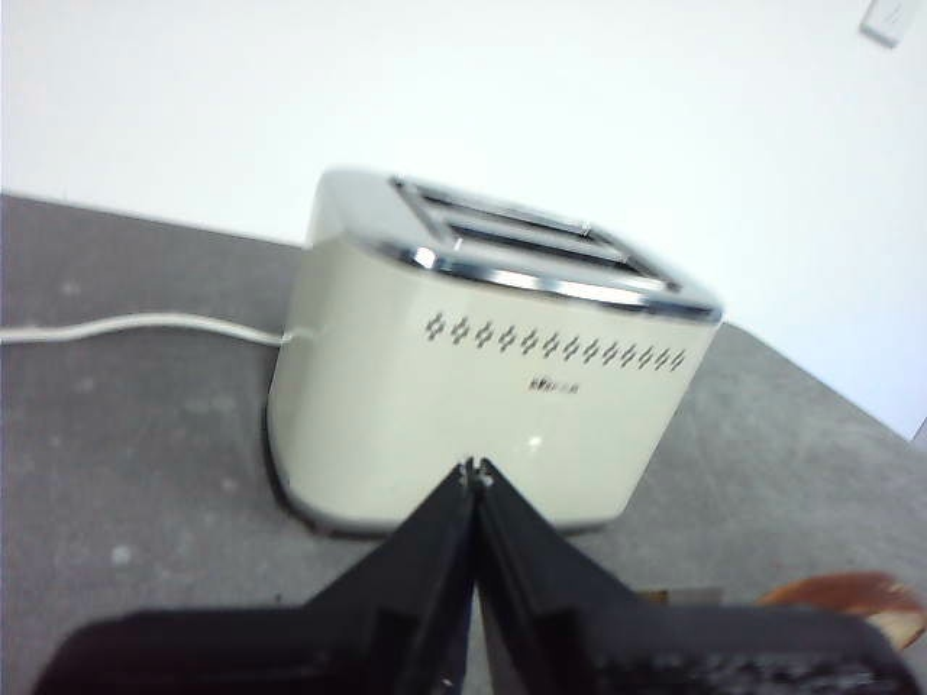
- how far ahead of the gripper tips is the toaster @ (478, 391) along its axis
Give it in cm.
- 19.7 cm.
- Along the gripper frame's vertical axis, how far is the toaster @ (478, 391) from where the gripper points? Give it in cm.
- Down by 6.9 cm.
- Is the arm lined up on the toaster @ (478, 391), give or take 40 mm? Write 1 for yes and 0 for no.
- 0
